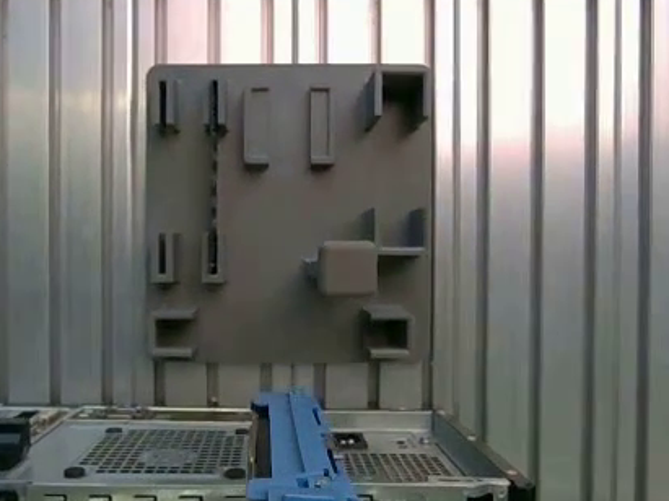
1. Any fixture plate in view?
Yes.
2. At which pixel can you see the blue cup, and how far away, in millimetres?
Blue cup not visible.
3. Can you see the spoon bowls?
No.
